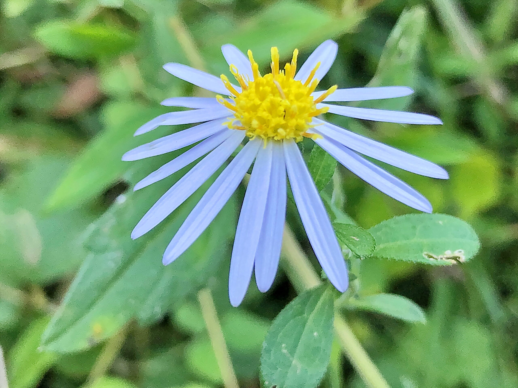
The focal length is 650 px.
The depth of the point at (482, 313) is 3.4 in.
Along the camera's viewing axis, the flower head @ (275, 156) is 2.4 in out.
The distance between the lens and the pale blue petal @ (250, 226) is 2.2 in.
